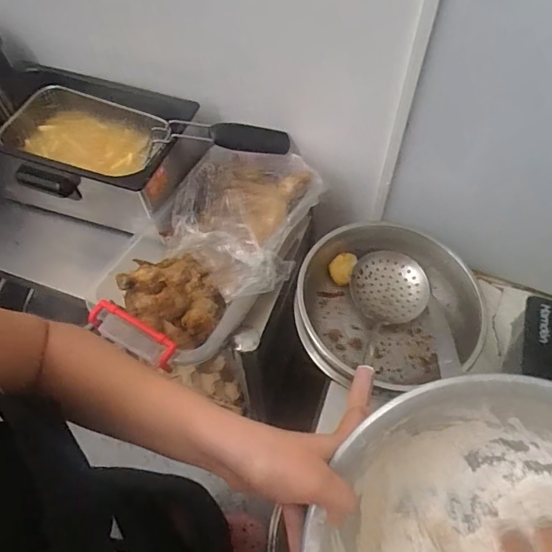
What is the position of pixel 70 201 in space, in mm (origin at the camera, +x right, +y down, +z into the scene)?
(-299, -108, 659)

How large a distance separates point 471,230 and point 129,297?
570mm

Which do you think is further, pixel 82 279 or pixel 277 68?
pixel 82 279

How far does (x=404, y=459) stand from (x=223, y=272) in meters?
0.29

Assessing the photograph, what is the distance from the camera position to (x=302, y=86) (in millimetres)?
608

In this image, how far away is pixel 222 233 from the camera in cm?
59.4

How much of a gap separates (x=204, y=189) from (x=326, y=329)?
0.27 m

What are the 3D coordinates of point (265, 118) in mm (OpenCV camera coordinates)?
(-15, -238, 680)

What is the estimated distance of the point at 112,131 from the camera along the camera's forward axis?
0.69 meters

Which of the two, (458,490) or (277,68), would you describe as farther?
(277,68)

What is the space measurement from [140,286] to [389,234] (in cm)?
36.4

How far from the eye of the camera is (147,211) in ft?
2.01

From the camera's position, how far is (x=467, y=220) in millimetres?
776

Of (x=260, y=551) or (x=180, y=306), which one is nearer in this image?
(x=180, y=306)

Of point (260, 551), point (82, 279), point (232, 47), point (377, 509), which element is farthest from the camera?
point (260, 551)

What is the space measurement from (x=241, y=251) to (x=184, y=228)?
0.12 meters

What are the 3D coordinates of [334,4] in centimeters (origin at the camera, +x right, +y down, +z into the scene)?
(6.7, -31.1, 51.2)

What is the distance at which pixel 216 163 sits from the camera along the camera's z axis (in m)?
0.65

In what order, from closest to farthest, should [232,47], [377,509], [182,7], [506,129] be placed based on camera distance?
[377,509], [182,7], [232,47], [506,129]

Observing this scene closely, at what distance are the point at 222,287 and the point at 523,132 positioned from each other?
47.8cm

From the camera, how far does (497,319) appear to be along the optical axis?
0.75m

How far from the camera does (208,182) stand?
25.85 inches

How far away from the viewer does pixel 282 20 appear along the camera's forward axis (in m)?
0.48
